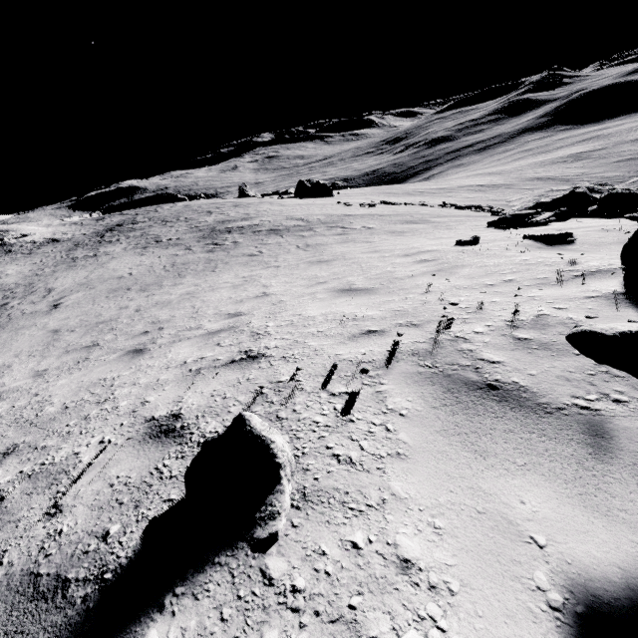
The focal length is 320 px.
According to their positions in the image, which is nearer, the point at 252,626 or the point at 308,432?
the point at 252,626

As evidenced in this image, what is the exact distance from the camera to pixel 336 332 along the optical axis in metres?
3.54

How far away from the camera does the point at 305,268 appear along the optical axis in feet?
31.2

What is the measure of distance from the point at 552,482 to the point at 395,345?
147 cm

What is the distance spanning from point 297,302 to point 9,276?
3084 cm

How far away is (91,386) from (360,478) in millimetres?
4258

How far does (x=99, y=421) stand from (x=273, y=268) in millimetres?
8330

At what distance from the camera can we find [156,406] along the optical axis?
116 inches

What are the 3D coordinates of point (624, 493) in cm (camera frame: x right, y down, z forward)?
(130, 74, 135)

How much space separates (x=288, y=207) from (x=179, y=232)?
32.3 feet

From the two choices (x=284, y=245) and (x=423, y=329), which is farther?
(x=284, y=245)

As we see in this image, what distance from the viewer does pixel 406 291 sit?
5.01m

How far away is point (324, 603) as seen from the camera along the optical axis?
3.45 feet

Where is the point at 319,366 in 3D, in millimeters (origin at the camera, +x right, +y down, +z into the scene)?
(4, 395, 2660)

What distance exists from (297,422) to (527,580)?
1282 mm

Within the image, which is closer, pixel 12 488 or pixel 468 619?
pixel 468 619

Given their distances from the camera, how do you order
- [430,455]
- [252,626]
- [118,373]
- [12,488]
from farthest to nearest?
1. [118,373]
2. [12,488]
3. [430,455]
4. [252,626]

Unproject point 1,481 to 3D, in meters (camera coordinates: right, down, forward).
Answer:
(-2.56, 1.32, 2.57)

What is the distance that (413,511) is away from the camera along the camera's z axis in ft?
4.37

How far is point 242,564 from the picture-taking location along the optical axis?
4.16 ft

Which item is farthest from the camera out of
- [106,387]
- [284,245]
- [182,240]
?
[182,240]

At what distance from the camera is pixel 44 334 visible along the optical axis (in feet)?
30.9

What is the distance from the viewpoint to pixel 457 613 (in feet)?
3.24
